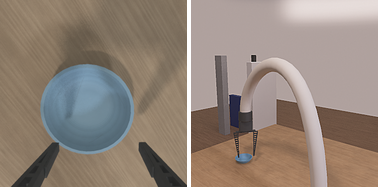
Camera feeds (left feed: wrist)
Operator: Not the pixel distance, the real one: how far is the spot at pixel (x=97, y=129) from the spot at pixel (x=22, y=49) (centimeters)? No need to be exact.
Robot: ~11 centimeters.
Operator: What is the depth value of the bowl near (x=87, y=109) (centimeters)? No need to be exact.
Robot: ~16 centimeters.
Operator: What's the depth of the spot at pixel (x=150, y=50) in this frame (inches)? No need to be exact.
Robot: ~6 inches.
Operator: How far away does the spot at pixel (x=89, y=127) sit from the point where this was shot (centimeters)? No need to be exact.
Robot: ~16 centimeters.
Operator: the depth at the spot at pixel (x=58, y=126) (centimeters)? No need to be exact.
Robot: ~15 centimeters.
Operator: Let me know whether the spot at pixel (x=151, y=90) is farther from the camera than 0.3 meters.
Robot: Nope.
